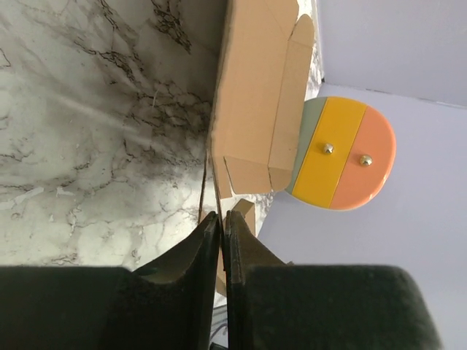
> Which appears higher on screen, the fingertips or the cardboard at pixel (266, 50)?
the cardboard at pixel (266, 50)
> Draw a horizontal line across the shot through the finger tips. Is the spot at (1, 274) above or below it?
below
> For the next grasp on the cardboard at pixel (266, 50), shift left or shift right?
right
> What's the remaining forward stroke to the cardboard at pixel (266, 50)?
21.1 cm
